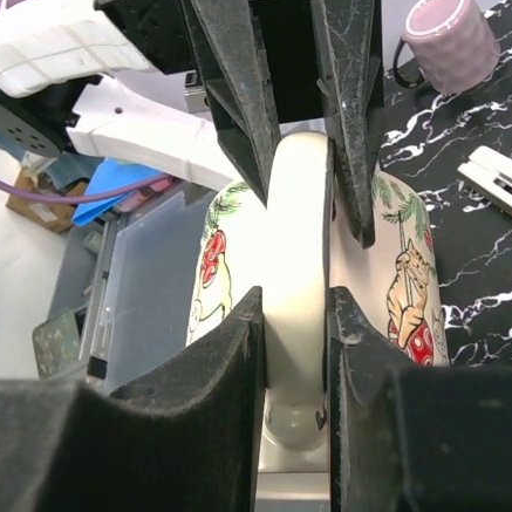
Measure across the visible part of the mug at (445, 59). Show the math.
True span ≈ 11.1 cm
Edge pixels: (416, 4), (462, 91)
Apparent span = √((462 - 416)² + (91 - 4)²) = 98 px
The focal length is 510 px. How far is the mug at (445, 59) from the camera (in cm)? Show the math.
Depth = focal length · true span / apparent span = 510 · 11.1 / 98 = 57.8 cm
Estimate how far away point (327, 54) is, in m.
0.15
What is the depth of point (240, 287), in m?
0.17
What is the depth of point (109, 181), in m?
0.94
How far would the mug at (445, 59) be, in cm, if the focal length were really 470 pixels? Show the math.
Depth = focal length · true span / apparent span = 470 · 11.1 / 98 = 53.2 cm
